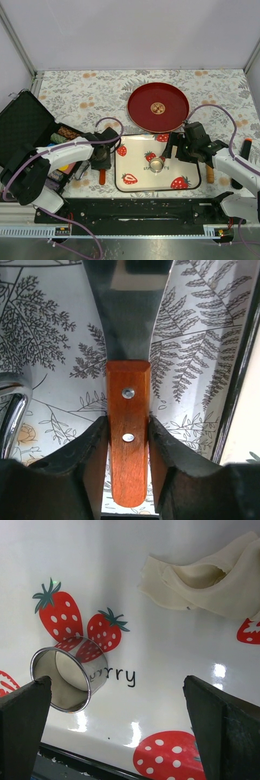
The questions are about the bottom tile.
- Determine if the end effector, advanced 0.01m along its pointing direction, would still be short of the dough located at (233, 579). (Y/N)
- Y.
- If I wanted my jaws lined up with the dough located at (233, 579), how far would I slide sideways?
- Best guess: 6.3cm right.
